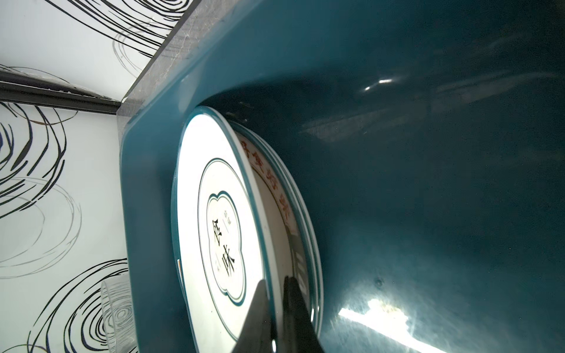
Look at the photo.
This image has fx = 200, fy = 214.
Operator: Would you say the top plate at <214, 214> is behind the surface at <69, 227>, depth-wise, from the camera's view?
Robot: No
